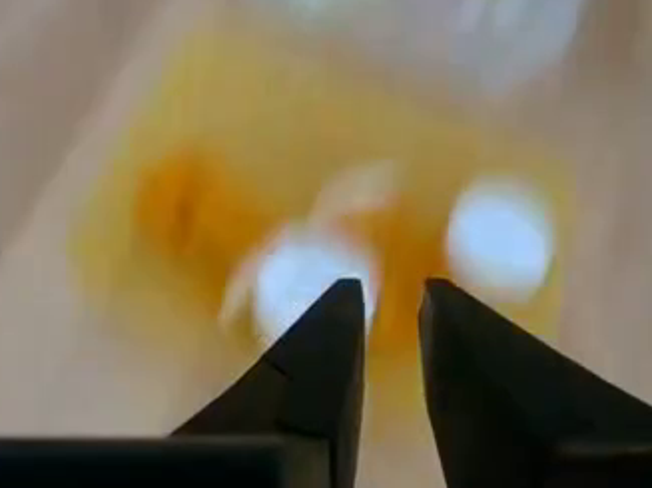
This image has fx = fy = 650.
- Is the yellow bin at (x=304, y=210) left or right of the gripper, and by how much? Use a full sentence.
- The sideways correction needed to align the end effector with the yellow bin at (x=304, y=210) is 2.2 cm to the left.
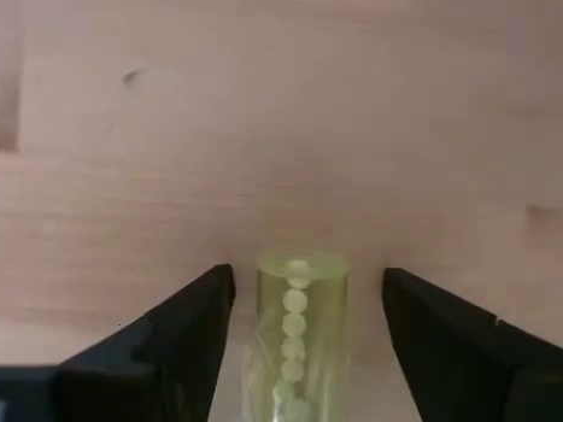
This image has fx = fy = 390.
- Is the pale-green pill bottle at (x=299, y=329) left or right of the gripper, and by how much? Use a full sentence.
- The sideways correction needed to align the end effector with the pale-green pill bottle at (x=299, y=329) is 0.4 cm to the left.
